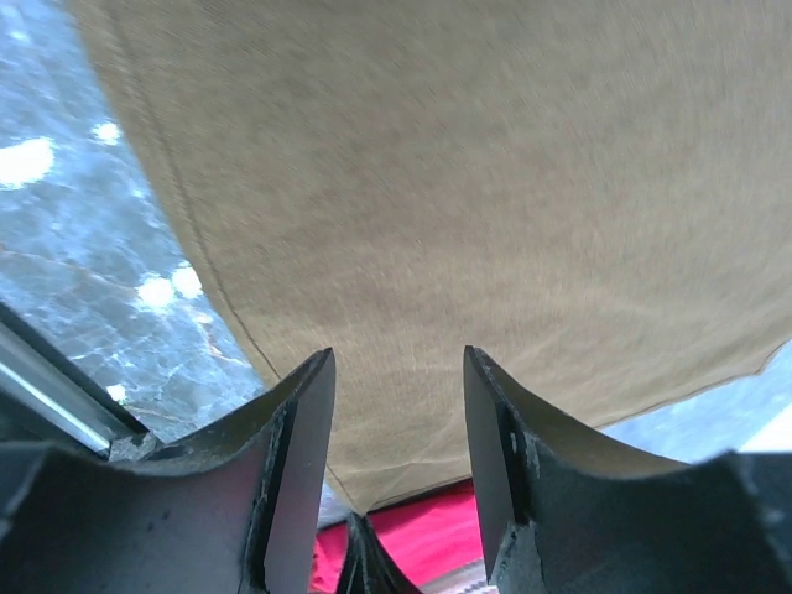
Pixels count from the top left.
[request] The gripper must shift which way to line up with the red cloth @ [430, 535], left or right?
1: left
2: right
[reply] 2
[request] How much distance separates the camera from the red cloth @ [430, 535]?
1: 36 cm
2: 72 cm
3: 51 cm
[reply] 3
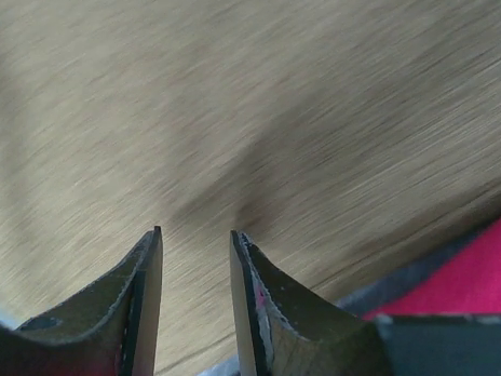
[request] The gripper must shift which way to line up with the red cloth @ [499, 273], left or right?
1: right
2: left
[reply] 1
[request] How much distance separates the camera from the red cloth @ [499, 273]?
1: 11 cm
2: 21 cm
[reply] 1
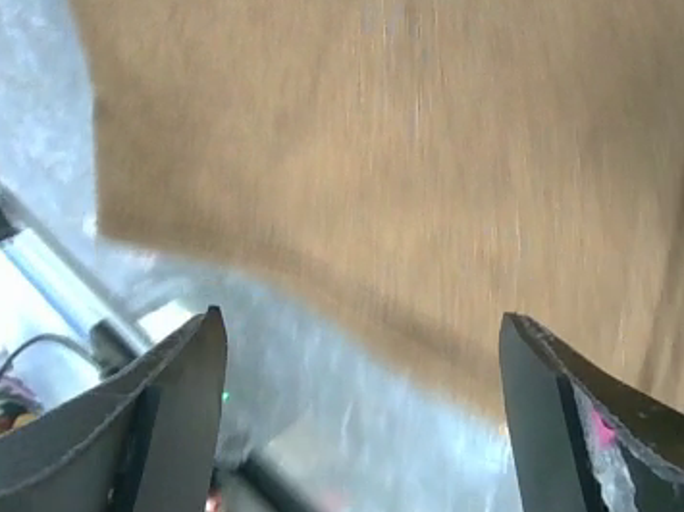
[request] The gripper must shift which way to line up with the cloth @ [424, 16], left or right?
1: right
2: left
[reply] 1
[request] How much distance separates the camera from the cloth @ [424, 16]?
1: 19 cm
2: 28 cm
[reply] 1
